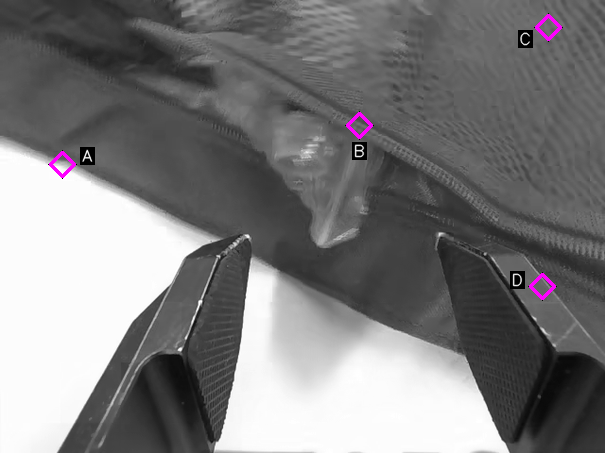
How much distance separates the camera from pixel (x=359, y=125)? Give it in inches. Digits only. 3.6
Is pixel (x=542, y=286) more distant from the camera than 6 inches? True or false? false
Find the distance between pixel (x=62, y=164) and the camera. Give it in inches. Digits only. 5.4
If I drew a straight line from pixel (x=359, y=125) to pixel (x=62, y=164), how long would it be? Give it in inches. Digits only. 4.5
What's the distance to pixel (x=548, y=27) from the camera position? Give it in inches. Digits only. 4.8
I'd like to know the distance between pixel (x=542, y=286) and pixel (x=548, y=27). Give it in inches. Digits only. 4.1
